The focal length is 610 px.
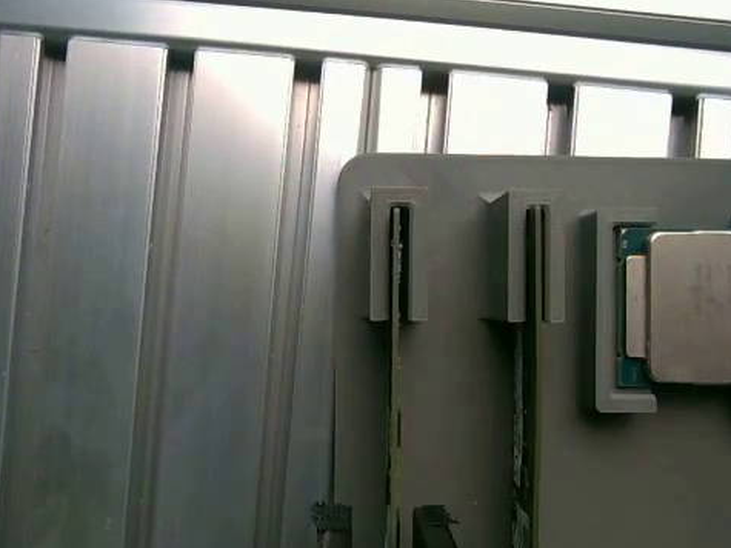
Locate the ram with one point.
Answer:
[397, 374]

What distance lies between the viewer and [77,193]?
183 mm

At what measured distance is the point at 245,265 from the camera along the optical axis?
0.184 meters

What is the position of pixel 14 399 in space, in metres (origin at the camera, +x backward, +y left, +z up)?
(-0.180, 0.107, -0.038)

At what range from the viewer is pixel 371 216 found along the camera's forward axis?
0.532 feet

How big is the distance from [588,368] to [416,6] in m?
0.123

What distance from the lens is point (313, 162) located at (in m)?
0.189

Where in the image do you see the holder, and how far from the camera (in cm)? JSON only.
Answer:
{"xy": [660, 530], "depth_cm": 18.1}

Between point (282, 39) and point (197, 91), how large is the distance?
1.21 inches

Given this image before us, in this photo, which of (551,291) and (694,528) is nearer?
(551,291)

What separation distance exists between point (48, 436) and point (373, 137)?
13.5 centimetres

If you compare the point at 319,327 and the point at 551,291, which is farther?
the point at 319,327

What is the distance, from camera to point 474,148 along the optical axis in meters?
0.189

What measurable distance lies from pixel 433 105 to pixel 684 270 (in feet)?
0.289

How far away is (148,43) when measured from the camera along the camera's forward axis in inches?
7.41

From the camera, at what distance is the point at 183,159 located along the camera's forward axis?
7.32 inches

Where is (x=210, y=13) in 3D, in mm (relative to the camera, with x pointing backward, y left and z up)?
(-189, 48, 81)

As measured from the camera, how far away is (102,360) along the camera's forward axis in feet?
0.593
